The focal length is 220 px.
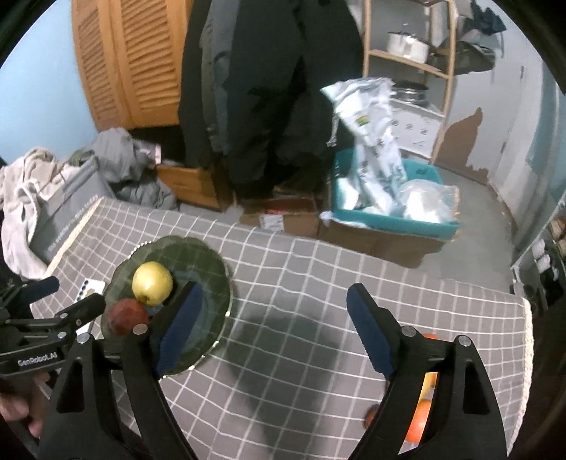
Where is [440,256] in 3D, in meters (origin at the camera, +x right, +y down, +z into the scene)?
(0.747, 0.124, 0.765)

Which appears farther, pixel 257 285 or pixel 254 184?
pixel 254 184

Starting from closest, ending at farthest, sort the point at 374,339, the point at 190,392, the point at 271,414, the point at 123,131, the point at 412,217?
the point at 374,339
the point at 271,414
the point at 190,392
the point at 412,217
the point at 123,131

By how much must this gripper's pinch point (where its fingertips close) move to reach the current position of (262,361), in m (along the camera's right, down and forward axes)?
(-0.016, 0.134, 0.114)

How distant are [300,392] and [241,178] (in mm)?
521

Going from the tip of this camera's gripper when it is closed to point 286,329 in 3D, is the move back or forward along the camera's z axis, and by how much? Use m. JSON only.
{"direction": "forward", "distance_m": 0.145}

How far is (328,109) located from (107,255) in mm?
630

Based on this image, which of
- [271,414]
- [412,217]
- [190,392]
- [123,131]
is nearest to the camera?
[271,414]

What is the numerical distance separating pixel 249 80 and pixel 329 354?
0.538 m

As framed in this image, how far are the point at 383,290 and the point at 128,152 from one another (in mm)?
912

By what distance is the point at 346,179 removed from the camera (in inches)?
22.69

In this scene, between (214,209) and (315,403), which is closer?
(315,403)

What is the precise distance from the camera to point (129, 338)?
0.062 meters

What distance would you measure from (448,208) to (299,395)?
51.5 cm

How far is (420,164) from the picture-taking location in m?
0.581

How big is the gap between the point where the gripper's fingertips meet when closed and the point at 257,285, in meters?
0.210

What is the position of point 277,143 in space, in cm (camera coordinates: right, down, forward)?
(1.0, -25.3, 61.3)

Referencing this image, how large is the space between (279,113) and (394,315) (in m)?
0.523

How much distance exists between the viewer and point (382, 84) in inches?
16.49

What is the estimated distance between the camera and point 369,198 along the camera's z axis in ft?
1.689

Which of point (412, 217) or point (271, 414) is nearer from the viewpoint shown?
point (271, 414)

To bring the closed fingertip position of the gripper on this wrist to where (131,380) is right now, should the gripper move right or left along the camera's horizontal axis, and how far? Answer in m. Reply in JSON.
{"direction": "left", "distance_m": 0.045}

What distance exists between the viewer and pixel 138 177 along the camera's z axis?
0.754 meters

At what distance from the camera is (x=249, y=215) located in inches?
30.21

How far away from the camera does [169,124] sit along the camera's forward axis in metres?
0.682

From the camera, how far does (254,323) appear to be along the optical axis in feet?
0.928

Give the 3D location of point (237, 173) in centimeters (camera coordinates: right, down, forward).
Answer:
(-9.8, -15.2, 58.0)
